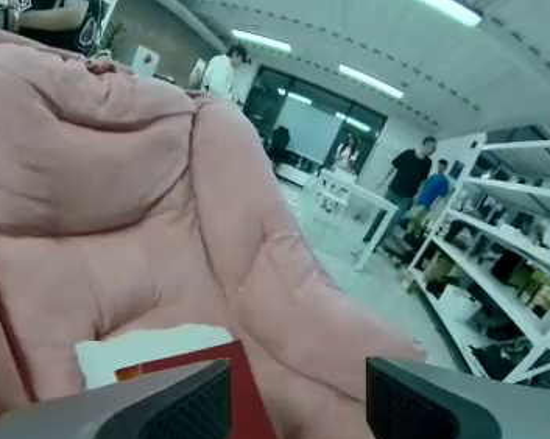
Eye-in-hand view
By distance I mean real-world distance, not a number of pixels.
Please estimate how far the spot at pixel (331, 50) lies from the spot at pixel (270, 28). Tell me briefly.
Just about 121.3 cm.
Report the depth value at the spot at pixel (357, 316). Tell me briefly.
Roughly 38.9 cm.
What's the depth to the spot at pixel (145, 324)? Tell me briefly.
31.1 cm from the camera.
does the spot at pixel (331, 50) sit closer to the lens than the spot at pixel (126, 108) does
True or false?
False.
